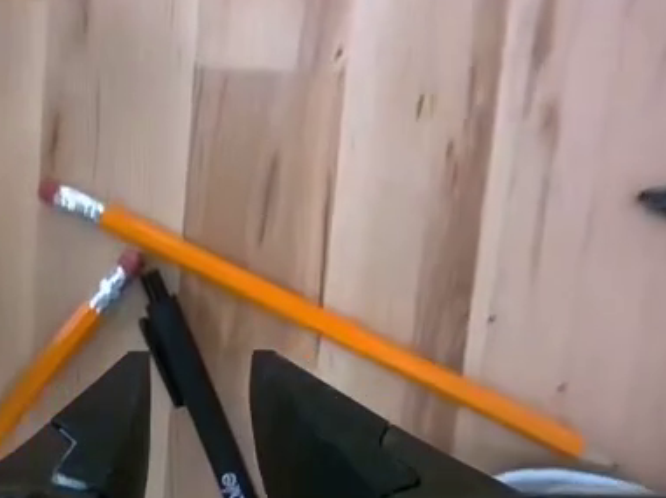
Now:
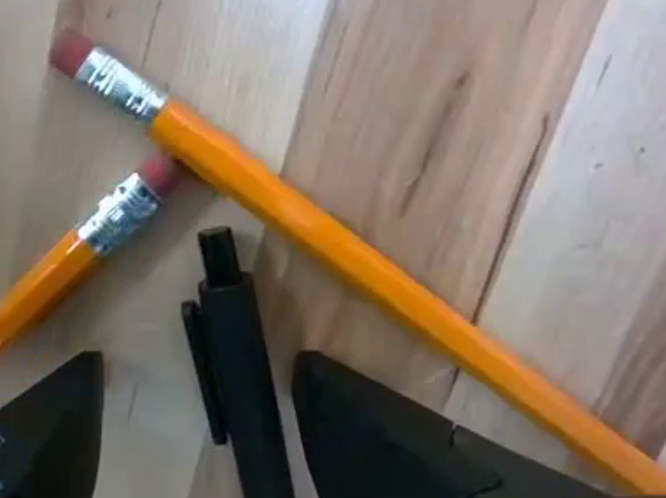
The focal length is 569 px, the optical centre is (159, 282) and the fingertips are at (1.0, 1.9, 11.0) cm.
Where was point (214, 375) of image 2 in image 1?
[167, 362]
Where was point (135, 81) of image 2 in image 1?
[87, 199]
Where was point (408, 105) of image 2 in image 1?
[248, 178]
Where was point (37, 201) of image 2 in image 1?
[45, 283]
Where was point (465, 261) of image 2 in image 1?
[305, 261]
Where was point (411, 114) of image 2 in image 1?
[251, 184]
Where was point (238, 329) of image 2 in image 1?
[174, 330]
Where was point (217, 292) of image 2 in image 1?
[157, 307]
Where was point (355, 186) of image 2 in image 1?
[230, 234]
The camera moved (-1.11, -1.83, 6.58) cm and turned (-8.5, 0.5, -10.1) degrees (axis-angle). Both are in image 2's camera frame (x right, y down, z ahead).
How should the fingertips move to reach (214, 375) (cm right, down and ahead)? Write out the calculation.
Same point in image 1: (167, 362)
Lens distortion: small
Without the rotation = (167, 362) rotated by (8.5, -0.5, 10.1) degrees = (155, 277)
Disparity in y = 277 - 375 = -98 px
Pixels from centre = 277 - 282 = -5 px
Depth = (focal length × move down - pixels from centre × move ahead) / disparity = (569 × (-1.83) - (-5) × 6.58) / (-98) = (-1041.27 - (-32.9)) / (-98) = -1008.37 / (-98) = 10.3 cm
Right of the camera = (x - centre x) × depth / focal length = (214 - 159) × 10.3 / 569 = 1.0 cm
Down from the camera = (y - centre y) × depth / focal length = (375 - 282) × 10.3 / 569 = 1.7 cm
From the fingertips = (right, down, depth) - fingertips = (1.0, 1.7, 10.3) - (1.0, 1.9, 11.0) = (0.0, -0.2, -0.7) cm
Between the fingers? yes
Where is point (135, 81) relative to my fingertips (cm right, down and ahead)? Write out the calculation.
Same point in image 1: (87, 199)
Lens distortion: small
Without the rotation = (87, 199) rotated by (8.5, -0.5, 10.1) degrees = (103, 98)
Disparity in x = 103 - 135 = -32 px
Pixels from centre = 103 - 159 = -56 px
Depth = (focal length × move right - pixels from centre × move ahead) / disparity = (569 × (-1.11) - (-56) × 6.58) / (-32) = (-631.59 - (-368.48)) / (-32) = -263.11 / (-32) = 8.2 cm
Right of the camera = (x - centre x) × depth / focal length = (135 - 159) × 8.2 / 569 = -0.3 cm
Down from the camera = (y - centre y) × depth / focal length = (81 - 282) × 8.2 / 569 = -2.9 cm
From the fingertips = (right, down, depth) - fingertips = (-0.3, -2.9, 8.2) - (1.0, 1.9, 11.0) = (-1.3, -4.8, -2.8) cm
Between the fingers? no
